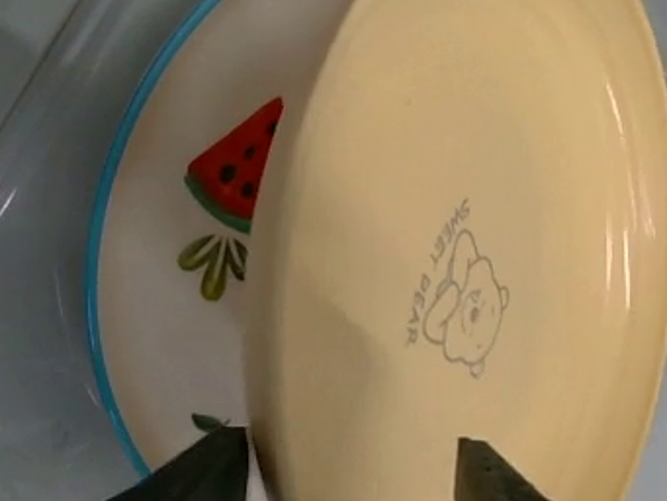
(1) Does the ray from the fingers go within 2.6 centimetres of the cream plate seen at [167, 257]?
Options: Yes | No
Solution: No
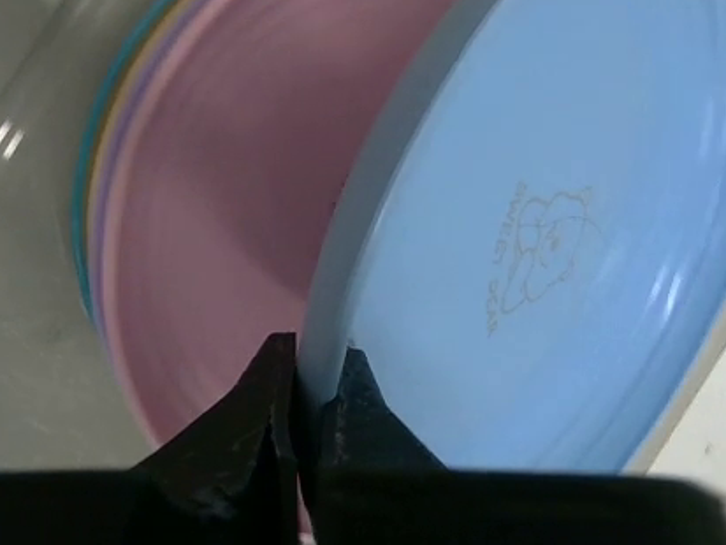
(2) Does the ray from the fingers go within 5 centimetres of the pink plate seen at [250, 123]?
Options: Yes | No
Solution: Yes
